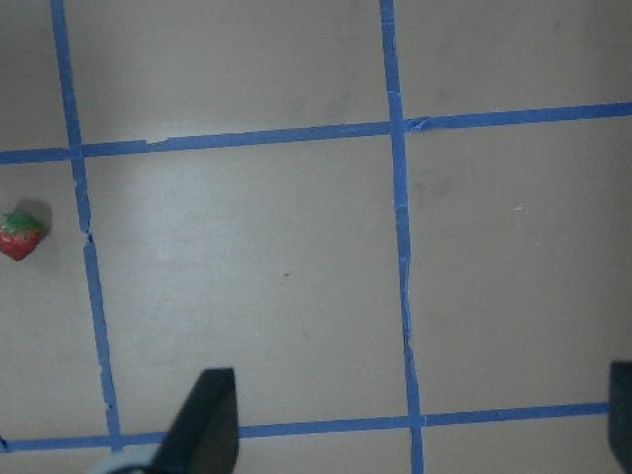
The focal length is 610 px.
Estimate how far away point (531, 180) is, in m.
0.47
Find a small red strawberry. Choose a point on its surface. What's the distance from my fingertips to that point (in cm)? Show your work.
Where the fingertips would meet: at (419, 379), depth ≈ 16.0 cm
Small red strawberry: at (17, 235), depth ≈ 44.5 cm
Forward = object depth − fingertip depth = 44.5 − 16.0 = 28.5 cm
Right of the fingertips ≈ -27.1 cm
Down from the fingertips ≈ -0.2 cm
Straight-line distance = √(forward² + right² + down²) = √(28.5² + (-27.1)² + (-0.2)²) = 39.3 cm
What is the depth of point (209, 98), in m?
0.46
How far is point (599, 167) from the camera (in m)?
0.47
